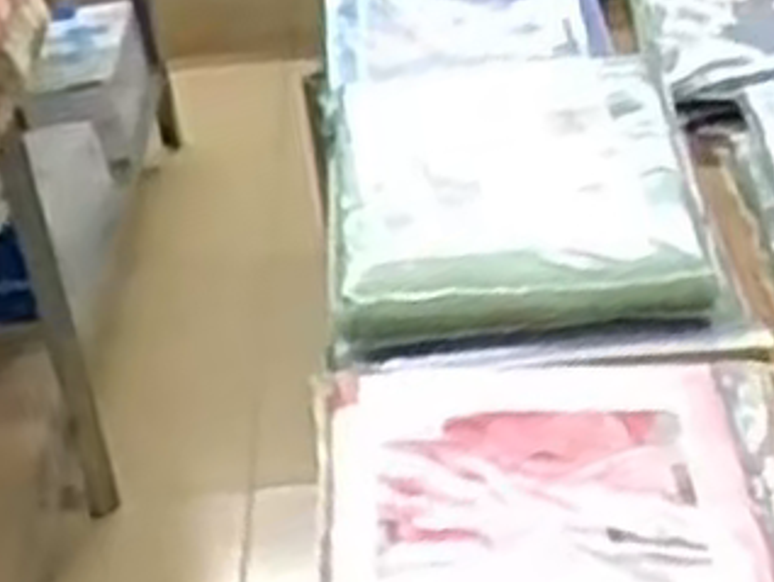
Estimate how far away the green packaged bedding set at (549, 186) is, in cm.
139.1
